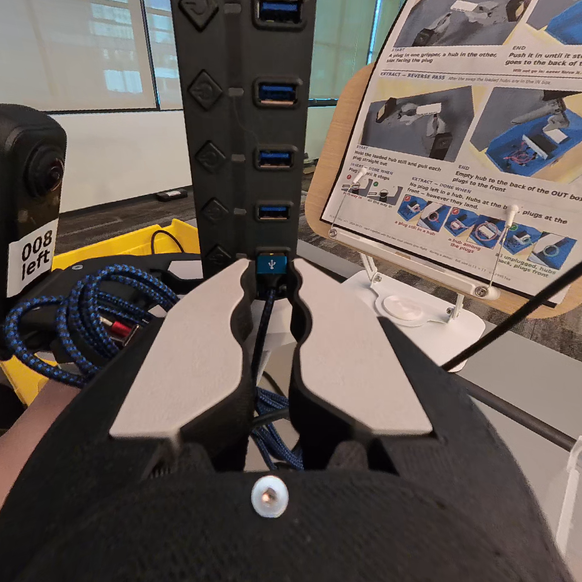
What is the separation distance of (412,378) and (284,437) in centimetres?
29.4

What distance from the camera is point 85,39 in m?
2.104

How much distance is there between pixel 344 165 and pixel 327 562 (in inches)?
17.82

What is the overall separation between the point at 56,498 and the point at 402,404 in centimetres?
6.8

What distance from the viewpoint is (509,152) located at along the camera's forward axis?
331 millimetres

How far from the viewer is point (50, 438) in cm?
6.1

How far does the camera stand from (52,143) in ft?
0.423

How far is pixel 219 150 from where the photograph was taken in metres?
0.113

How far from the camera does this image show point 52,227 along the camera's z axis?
15.3 cm

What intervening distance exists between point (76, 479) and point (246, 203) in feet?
0.331

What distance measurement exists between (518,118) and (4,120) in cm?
41.7

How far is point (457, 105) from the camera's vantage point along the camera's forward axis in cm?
35.3

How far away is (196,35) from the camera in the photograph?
93mm

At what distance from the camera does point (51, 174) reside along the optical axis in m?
0.134

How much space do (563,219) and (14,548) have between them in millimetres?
418

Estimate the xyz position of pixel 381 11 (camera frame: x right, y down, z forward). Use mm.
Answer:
(1298, -4115, 4479)

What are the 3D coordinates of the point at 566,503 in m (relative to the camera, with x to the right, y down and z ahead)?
(0.175, 0.135, 0.217)

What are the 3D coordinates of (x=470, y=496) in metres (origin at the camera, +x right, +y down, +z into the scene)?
(0.030, 0.035, 0.057)
